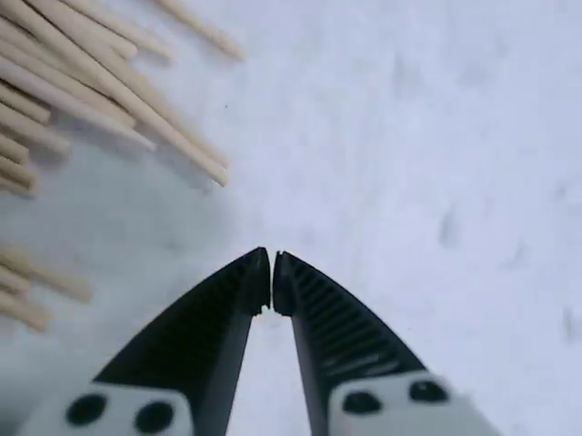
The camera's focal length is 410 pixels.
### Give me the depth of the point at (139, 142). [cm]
Roughly 15.0 centimetres

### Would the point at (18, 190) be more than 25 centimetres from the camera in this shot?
No

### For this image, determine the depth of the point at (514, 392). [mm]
Roughly 198 millimetres

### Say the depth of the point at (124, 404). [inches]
Roughly 3.0 inches

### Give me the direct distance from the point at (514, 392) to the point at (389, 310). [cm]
Roughly 8.0 centimetres

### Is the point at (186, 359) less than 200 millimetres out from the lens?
Yes

